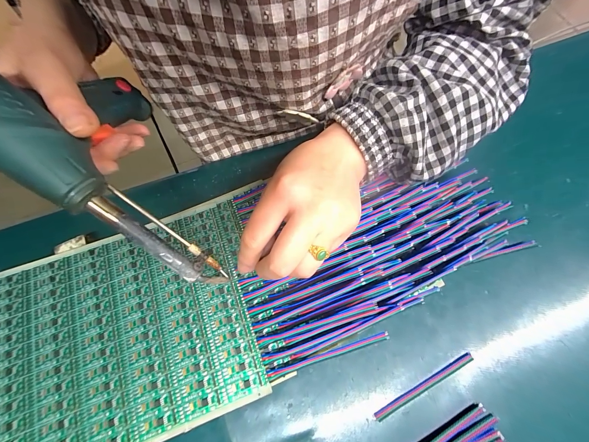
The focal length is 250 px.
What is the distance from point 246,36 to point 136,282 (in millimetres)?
208

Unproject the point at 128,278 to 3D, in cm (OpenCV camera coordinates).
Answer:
(-14.3, 4.9, 21.4)

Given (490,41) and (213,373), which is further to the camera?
(490,41)

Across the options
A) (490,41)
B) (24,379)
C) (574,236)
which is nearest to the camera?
(24,379)

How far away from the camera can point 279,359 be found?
0.197 metres

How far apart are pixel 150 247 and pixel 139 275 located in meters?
0.066

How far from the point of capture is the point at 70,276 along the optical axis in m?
0.214

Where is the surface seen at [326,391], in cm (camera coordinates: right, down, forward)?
(2.7, 14.3, 20.9)

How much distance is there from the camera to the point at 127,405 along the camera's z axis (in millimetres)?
184

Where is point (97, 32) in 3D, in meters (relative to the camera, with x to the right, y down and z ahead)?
(-0.200, -0.191, 0.254)

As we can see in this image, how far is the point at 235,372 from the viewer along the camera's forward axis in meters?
0.192

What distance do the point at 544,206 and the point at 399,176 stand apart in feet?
0.518

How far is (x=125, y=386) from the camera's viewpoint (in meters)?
0.188

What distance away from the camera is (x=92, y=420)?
0.592 ft

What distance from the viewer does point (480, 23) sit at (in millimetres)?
204

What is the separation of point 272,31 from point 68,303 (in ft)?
0.854

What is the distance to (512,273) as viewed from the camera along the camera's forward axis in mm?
232

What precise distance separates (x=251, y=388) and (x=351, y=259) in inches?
4.99

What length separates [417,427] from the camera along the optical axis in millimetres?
198

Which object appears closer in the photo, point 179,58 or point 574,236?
point 179,58

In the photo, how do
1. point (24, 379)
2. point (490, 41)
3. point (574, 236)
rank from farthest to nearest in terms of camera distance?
point (574, 236), point (490, 41), point (24, 379)

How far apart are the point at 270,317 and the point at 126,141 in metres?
0.182

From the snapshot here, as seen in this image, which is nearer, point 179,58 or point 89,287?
point 179,58
